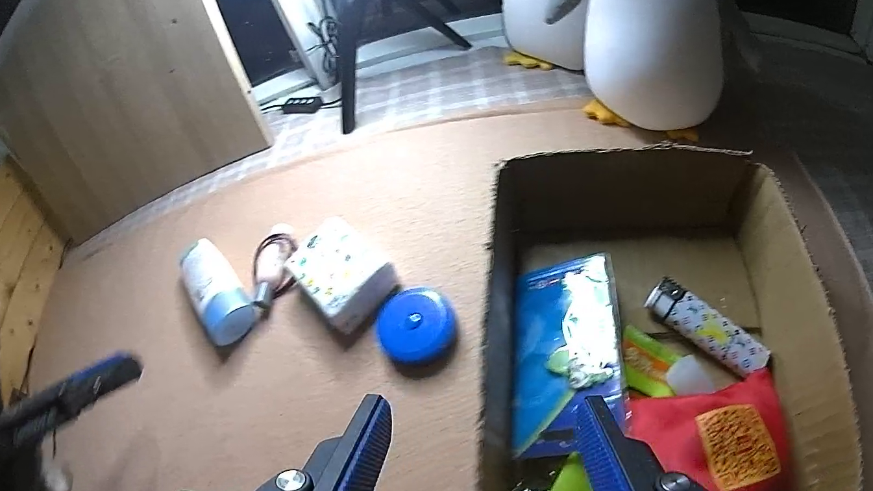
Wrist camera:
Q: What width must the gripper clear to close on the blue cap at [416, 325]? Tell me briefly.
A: I'd estimate 0.050 metres.
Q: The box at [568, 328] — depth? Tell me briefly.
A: Estimated at 0.207 metres.
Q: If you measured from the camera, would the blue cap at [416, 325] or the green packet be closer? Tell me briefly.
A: the green packet
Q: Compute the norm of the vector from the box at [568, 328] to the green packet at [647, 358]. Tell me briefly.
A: It's about 0.048 metres.
